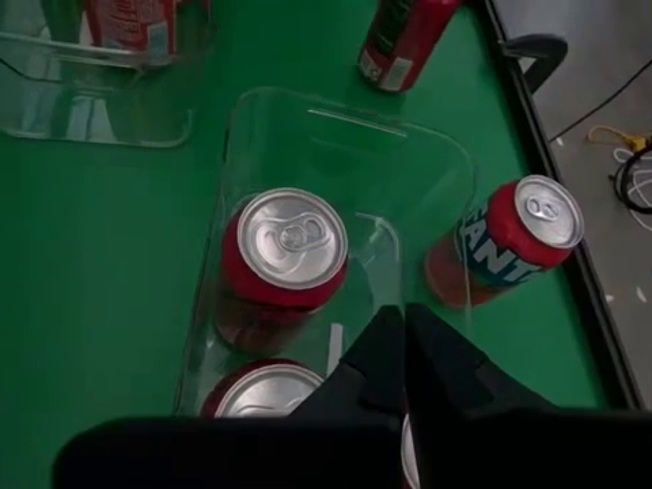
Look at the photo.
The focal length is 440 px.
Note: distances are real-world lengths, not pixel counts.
The vector from the spot at pixel (53, 19) to the spot at pixel (41, 299) has a length of 25.0 cm.
The distance of the spot at pixel (583, 400) from the spot at pixel (80, 34) is about 54.0 cm.
The scene depth at the spot at pixel (614, 136) is 213.6 cm.
